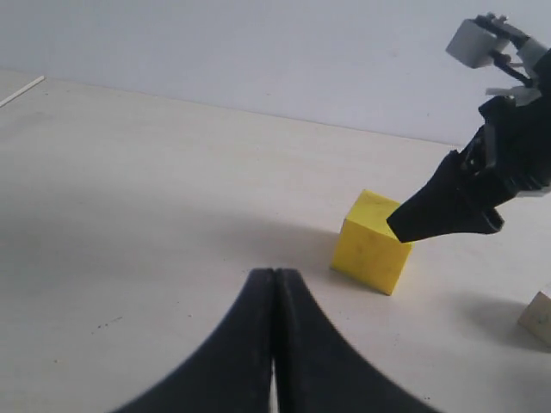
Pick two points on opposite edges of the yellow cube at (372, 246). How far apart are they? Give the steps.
Physical size ≈ 8.0 cm
Endpoints: (358, 280), (392, 201)
Size in the image = √((392 − 358)² + (280 − 201)²) = 86 px
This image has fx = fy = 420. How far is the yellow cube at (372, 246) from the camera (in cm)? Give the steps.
Depth = focal length × physical size / size in the image = 420 × 8.0 / 86 = 39.1 cm
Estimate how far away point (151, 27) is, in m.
0.61
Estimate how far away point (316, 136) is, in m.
0.64
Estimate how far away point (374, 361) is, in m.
0.33
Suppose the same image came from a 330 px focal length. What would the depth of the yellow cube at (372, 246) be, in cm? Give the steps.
Depth = focal length × physical size / size in the image = 330 × 8.0 / 86 = 30.7 cm
